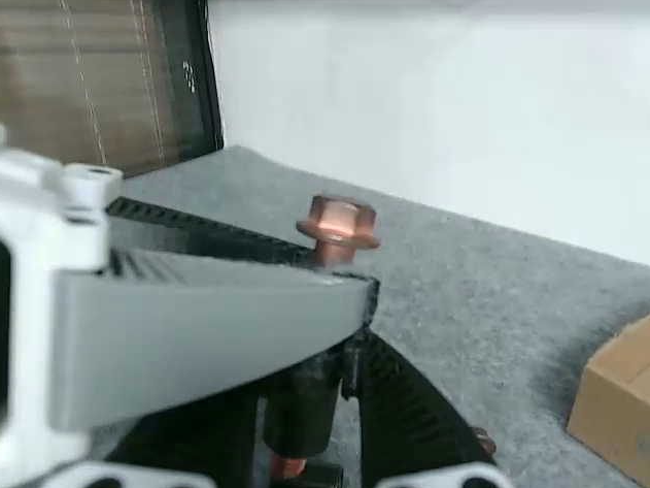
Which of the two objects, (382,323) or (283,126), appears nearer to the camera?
(382,323)

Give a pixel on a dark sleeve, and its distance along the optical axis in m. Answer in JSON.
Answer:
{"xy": [301, 416], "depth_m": 0.121}

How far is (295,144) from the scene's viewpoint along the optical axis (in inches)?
27.29

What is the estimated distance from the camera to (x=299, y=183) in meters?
0.690

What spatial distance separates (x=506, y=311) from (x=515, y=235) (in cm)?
15.3

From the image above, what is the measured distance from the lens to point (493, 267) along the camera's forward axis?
44.3cm

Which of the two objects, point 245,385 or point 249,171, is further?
point 249,171

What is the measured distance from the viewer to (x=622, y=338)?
0.861ft

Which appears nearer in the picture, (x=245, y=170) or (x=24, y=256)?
(x=24, y=256)

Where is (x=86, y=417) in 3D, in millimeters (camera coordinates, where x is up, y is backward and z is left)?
(-24, -66, 34)

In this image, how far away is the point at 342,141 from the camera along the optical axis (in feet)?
2.058

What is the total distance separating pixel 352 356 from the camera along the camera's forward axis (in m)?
0.118

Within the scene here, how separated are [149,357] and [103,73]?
71.0 cm

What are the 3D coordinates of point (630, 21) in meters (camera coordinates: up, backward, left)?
(0.181, -0.371, -0.249)

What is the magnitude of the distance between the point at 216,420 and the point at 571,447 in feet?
0.784

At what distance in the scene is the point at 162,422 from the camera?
0.086m

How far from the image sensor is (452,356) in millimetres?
327

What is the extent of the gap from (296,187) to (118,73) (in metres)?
0.302
